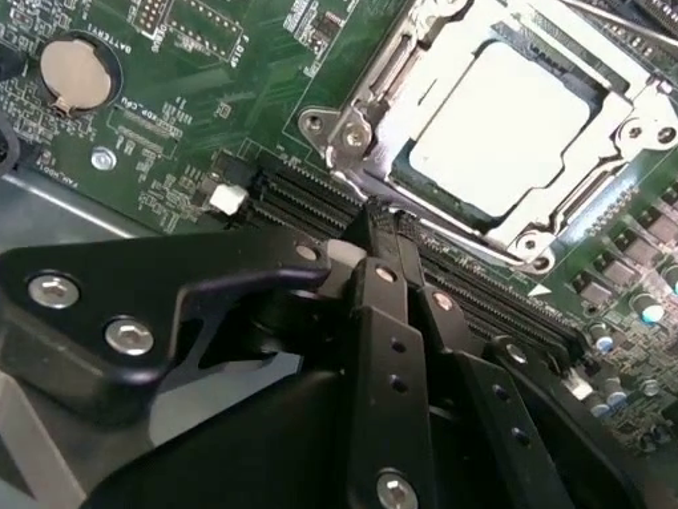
**Question:** Determine whether pixel <21, 299> is positioned at a distance of less than 10 centimeters from the camera. True or false?
**Answer:** True

**Question:** Determine whether pixel <117, 269> is positioned at a distance of less than 6 centimeters from the camera. True or false?
**Answer:** False

**Question:** Determine whether pixel <177, 374> is positioned at a distance of less than 5 centimeters from the camera. True or false?
**Answer:** False

**Question:** Determine whether pixel <403, 56> is positioned at a distance of less than 11 centimeters from the camera. True or false?
**Answer:** False

**Question:** Determine whether pixel <290, 200> is positioned at a distance of less than 35 centimeters from the camera. True or false?
**Answer:** True

**Question:** Determine whether pixel <173, 122> is positioned at a distance of less than 12 centimeters from the camera. True or false?
**Answer:** False

